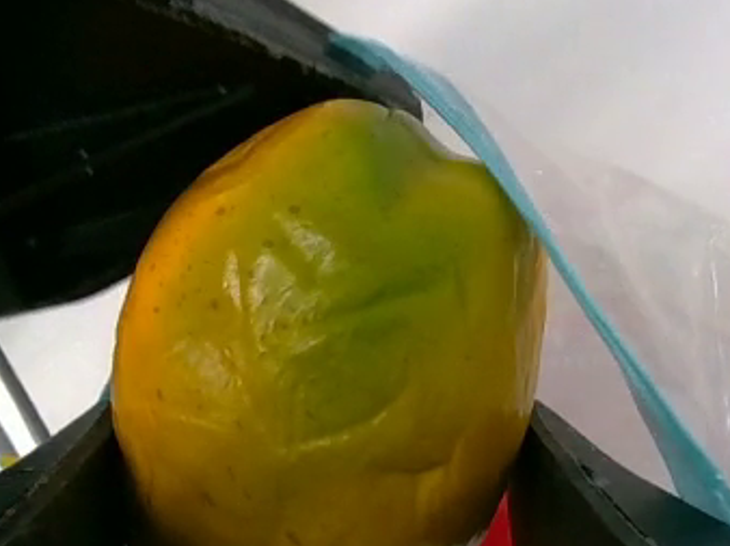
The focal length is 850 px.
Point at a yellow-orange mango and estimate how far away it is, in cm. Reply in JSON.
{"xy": [322, 383], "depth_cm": 10.3}
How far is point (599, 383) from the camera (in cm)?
29.6
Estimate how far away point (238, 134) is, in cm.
14.1
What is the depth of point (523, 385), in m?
0.12
